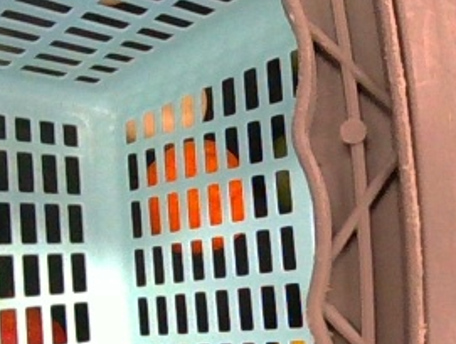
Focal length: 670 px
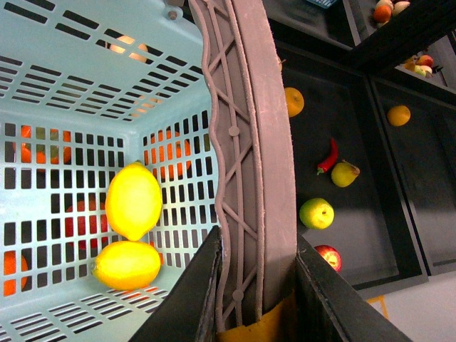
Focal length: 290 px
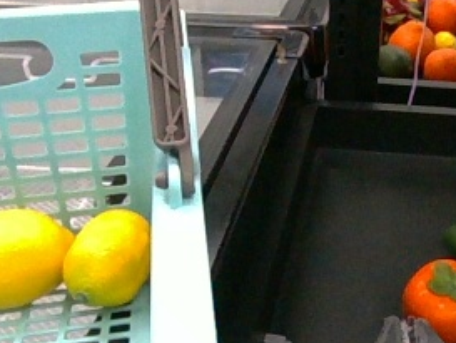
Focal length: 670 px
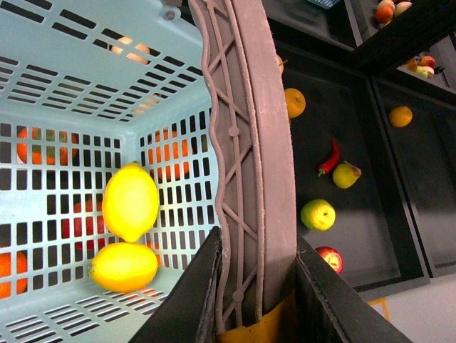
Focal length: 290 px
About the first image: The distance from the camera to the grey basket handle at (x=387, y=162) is 0.08 m.
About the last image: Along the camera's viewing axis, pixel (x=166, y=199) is 0.34 m out.
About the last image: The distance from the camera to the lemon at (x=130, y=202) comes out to 0.31 m.
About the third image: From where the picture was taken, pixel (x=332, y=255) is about 0.76 m away.
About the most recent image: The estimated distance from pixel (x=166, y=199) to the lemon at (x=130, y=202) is 0.05 m.
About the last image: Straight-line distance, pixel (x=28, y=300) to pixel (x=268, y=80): 0.32 m.
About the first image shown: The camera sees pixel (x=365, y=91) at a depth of 0.08 m.
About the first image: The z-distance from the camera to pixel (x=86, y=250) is 0.37 m.
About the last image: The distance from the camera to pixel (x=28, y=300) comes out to 0.28 m.
